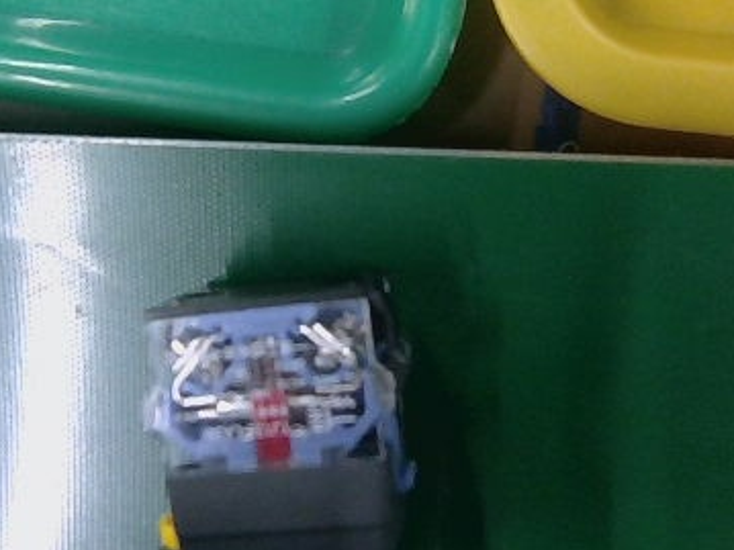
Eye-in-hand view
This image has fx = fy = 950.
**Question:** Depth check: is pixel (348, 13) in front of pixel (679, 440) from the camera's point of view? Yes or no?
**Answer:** no

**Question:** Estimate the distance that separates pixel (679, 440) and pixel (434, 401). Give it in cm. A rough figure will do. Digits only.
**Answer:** 4

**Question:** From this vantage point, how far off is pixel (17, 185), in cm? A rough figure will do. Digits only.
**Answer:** 16

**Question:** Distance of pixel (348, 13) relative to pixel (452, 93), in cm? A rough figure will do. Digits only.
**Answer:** 3

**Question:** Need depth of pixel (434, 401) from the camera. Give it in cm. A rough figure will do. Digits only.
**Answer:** 16

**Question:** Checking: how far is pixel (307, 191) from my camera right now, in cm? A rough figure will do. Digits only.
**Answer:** 16

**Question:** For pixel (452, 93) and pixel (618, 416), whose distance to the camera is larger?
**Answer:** pixel (452, 93)

